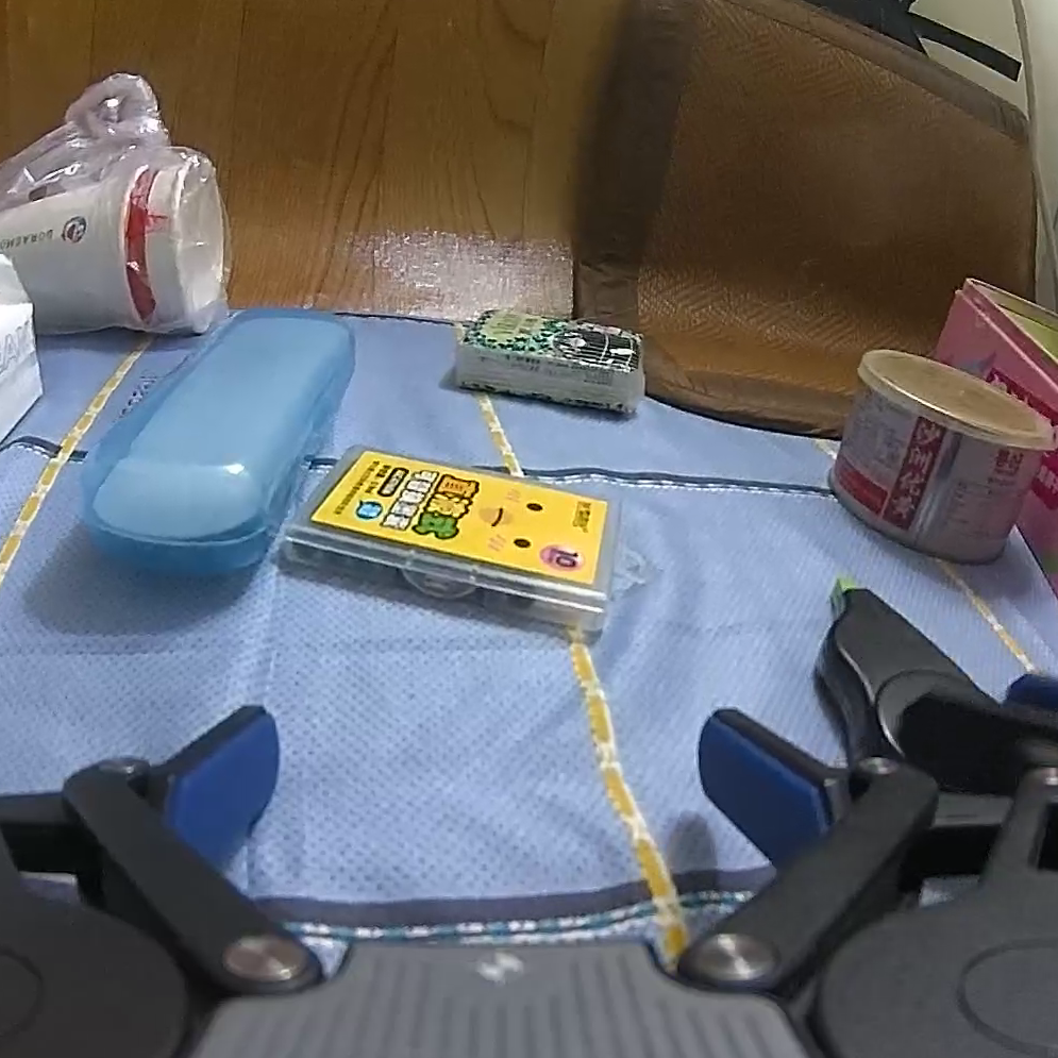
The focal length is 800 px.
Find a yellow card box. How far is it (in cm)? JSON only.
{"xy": [468, 539], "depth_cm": 20.2}
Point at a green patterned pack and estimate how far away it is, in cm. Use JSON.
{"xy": [548, 360], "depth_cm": 30.4}
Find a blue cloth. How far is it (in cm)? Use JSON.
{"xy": [436, 720], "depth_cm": 16.2}
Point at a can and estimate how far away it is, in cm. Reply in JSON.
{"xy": [937, 455], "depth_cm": 23.8}
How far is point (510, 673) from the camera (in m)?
0.177
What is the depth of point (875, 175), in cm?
42.1
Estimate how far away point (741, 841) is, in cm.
14.4
